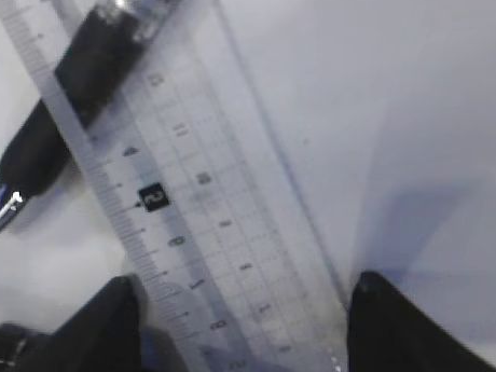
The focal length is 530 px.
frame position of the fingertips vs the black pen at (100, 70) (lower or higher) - lower
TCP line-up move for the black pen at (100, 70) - 0.028 m left / 0.049 m up
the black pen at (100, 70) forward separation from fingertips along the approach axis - 0.008 m
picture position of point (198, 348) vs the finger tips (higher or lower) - lower
